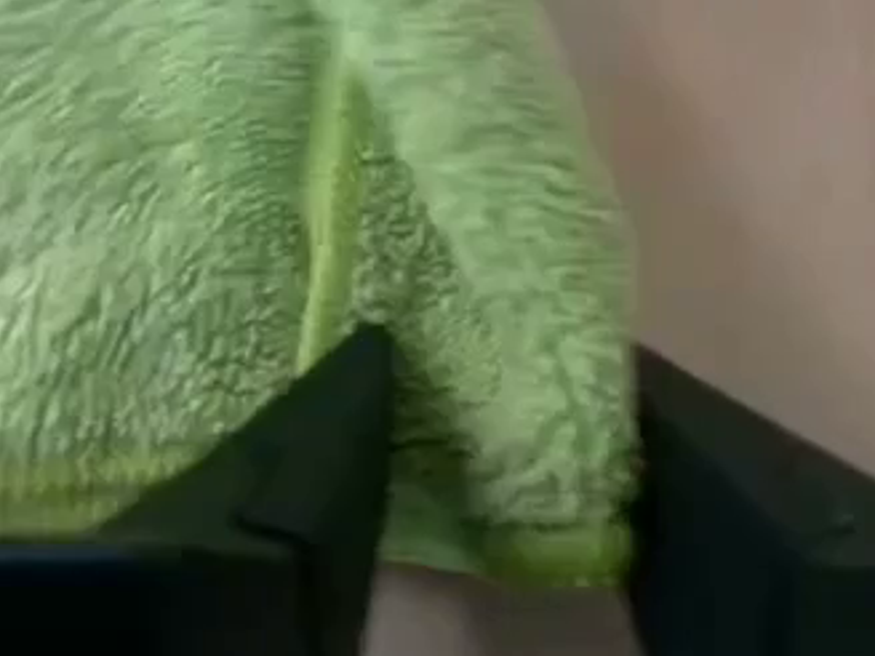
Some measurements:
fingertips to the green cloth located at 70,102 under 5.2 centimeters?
no
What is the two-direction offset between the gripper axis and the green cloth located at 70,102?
left 6.4 centimeters, up 2.8 centimeters
